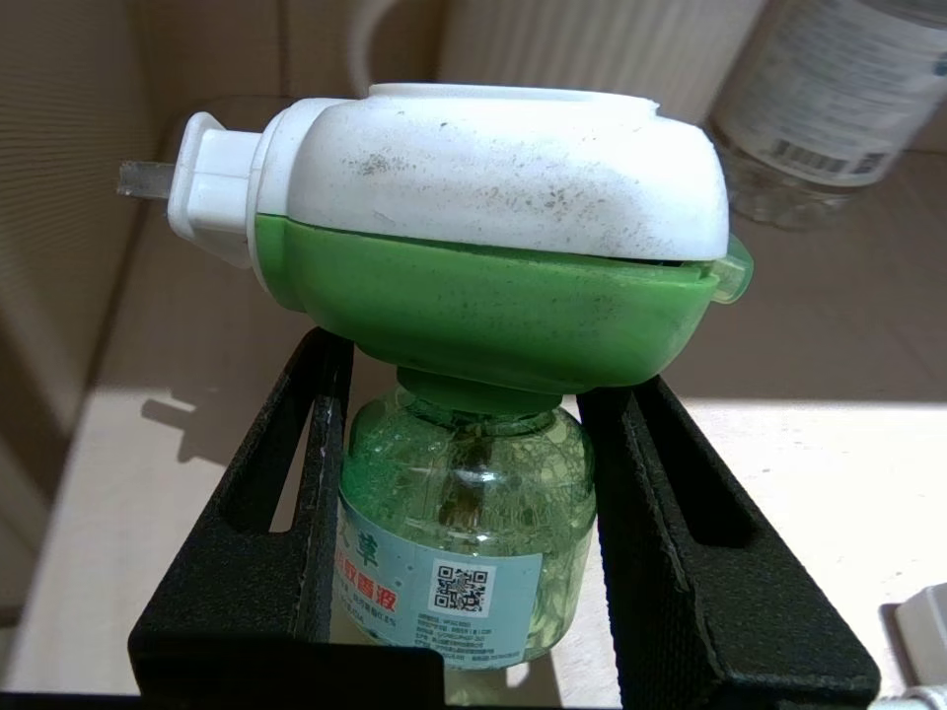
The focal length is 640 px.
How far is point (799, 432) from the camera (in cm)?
19.4
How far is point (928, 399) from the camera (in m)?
0.209
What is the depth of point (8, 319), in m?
0.128
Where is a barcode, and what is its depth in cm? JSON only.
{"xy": [785, 151], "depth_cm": 23.0}
